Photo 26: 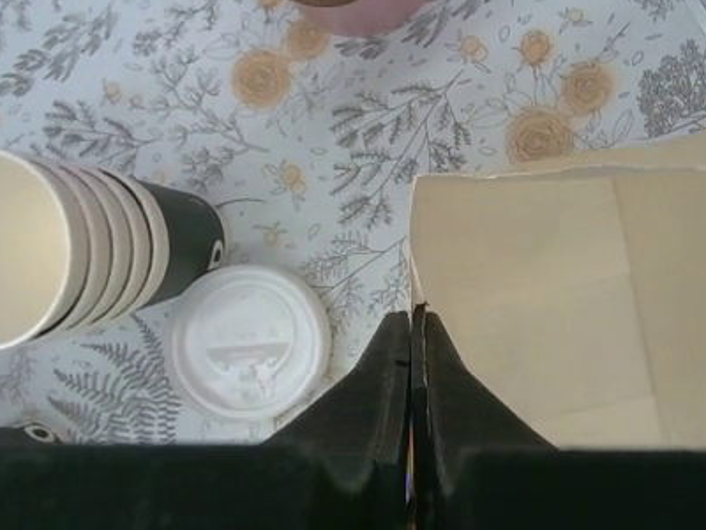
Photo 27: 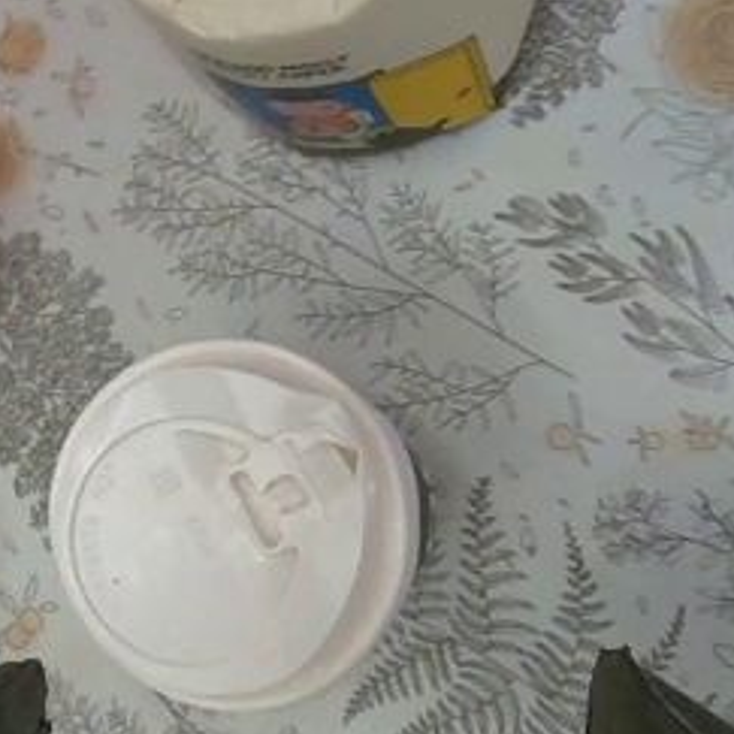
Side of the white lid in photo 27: left.
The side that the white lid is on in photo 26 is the left.
